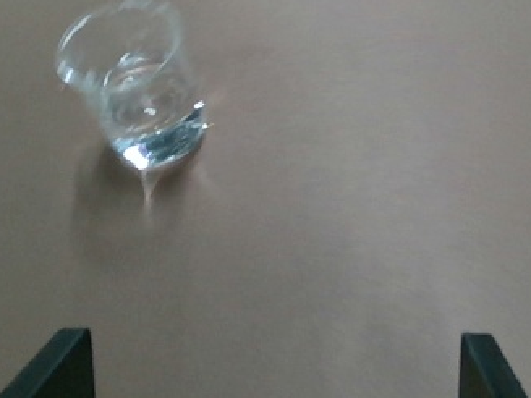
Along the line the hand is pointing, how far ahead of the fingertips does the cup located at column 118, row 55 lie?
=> 0.162 metres
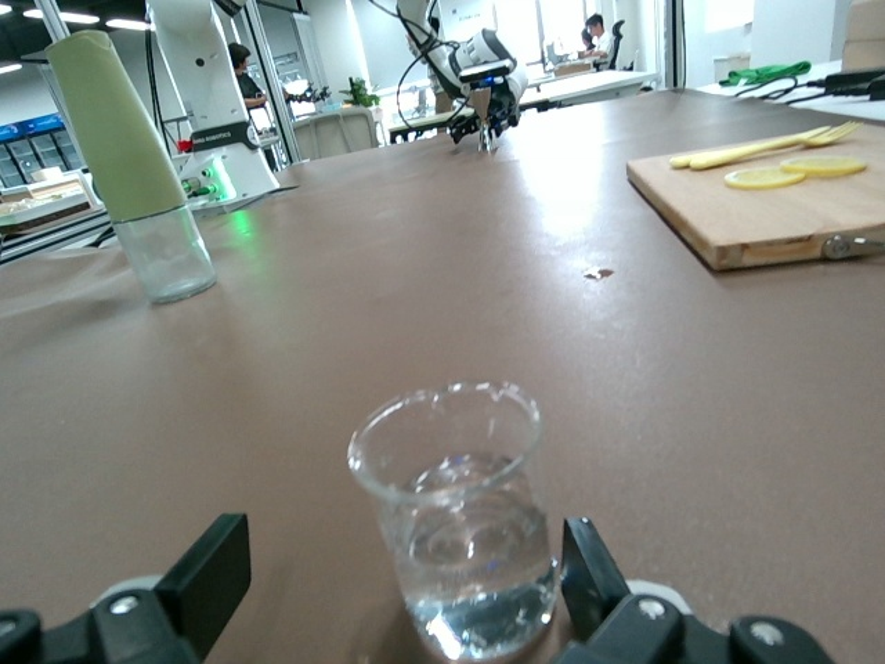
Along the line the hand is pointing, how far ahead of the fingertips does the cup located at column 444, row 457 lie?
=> 0.013 metres
